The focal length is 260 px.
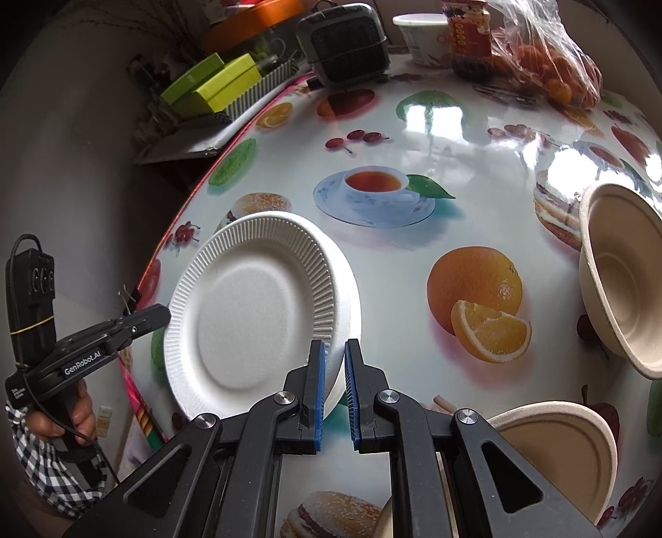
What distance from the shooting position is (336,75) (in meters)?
0.28

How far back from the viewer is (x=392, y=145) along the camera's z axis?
0.22 metres

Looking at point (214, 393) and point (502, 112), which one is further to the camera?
point (502, 112)

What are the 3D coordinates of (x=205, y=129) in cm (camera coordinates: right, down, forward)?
(-29.5, -35.6, 46.9)

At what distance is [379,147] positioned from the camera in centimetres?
22.1

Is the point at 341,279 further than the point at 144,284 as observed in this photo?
No

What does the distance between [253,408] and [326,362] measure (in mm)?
59

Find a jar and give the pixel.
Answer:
[467,37]

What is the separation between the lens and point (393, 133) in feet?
0.74

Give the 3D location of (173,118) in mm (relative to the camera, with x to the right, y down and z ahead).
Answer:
(-494, -511, 564)

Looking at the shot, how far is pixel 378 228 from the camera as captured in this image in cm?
18.5

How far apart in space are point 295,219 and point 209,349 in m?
0.12

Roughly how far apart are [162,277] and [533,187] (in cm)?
40.4

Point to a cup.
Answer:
(421, 37)

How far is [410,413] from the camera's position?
0.07m

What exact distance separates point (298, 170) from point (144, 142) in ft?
3.02

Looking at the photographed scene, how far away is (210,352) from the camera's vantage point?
177 millimetres

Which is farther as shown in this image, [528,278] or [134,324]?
[134,324]

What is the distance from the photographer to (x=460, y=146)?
189 millimetres
